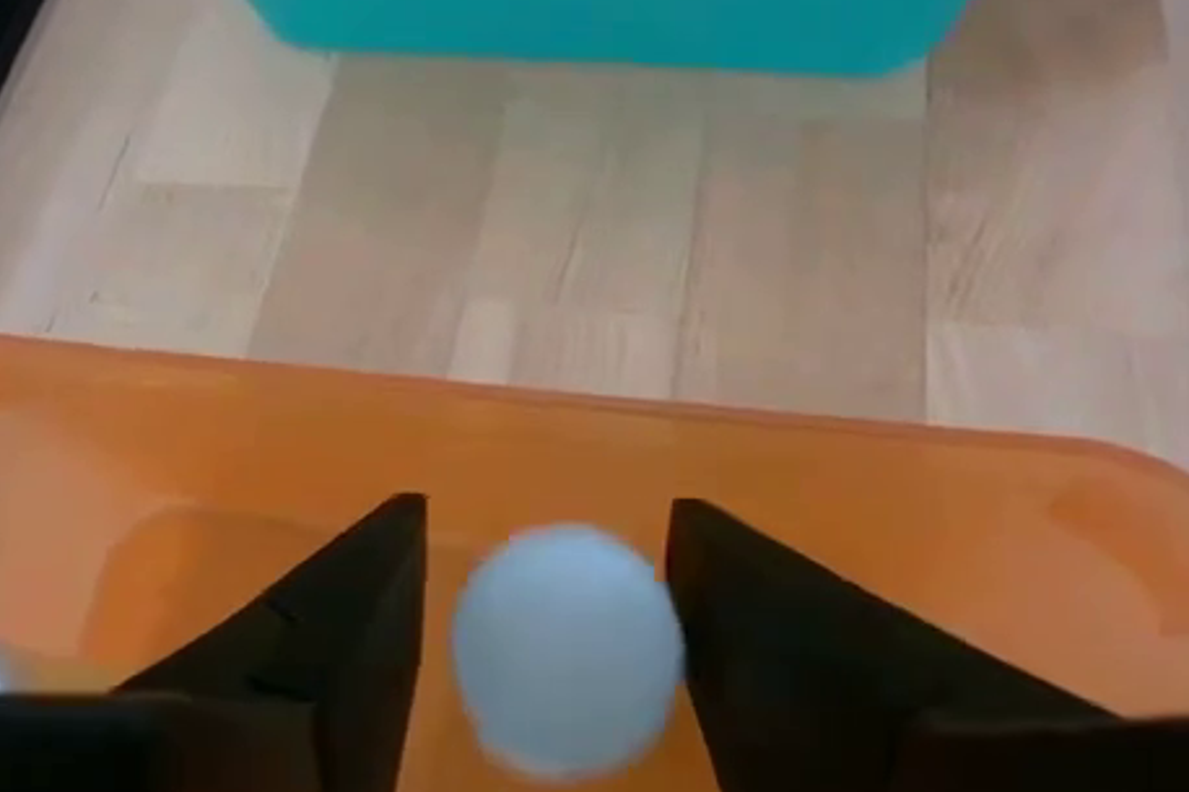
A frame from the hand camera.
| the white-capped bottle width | 1.0 inches |
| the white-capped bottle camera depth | 3.6 inches |
